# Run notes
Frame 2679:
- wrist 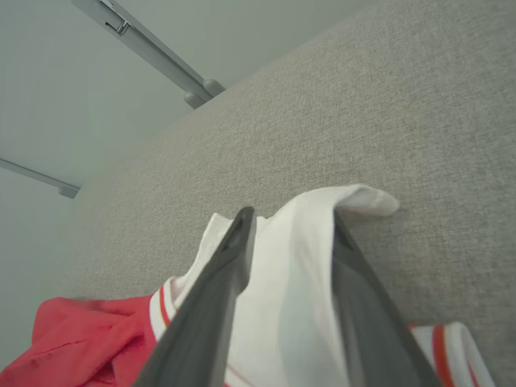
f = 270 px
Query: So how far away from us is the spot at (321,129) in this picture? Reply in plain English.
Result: I'd say 169 mm.
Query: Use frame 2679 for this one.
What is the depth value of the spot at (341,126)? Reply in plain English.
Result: 160 mm, roughly.
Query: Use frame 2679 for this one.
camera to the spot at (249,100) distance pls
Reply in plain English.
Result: Roughly 242 mm.
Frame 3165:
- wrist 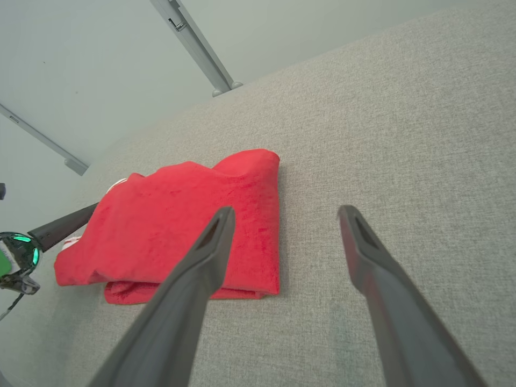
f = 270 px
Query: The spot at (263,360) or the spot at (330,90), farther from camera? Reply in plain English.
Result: My answer is the spot at (330,90).
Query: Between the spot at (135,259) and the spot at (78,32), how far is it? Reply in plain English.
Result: Around 825 mm, point to point.
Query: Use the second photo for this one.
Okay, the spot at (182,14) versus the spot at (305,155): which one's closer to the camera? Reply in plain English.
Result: The spot at (305,155), it seems.
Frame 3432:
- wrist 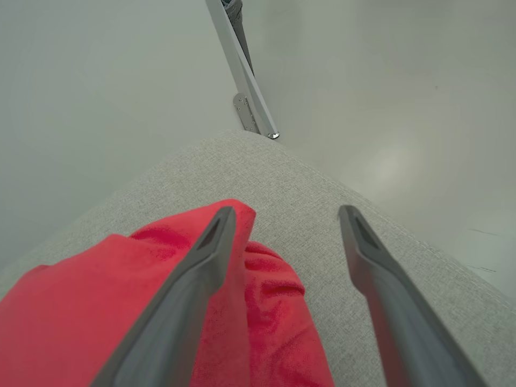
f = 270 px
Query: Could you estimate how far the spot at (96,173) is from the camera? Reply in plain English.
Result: Depth: 555 mm.
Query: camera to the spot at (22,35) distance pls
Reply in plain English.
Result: Around 373 mm.
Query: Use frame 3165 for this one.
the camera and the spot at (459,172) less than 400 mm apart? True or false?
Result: true
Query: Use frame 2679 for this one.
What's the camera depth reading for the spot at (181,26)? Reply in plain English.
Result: Estimated at 524 mm.
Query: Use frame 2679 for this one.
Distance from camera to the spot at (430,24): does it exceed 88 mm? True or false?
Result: true
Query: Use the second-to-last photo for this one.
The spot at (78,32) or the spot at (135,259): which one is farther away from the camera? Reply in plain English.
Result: The spot at (78,32), by depth.
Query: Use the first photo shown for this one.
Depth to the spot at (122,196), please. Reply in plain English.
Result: 331 mm.
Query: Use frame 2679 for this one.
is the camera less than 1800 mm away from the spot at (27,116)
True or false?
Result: true
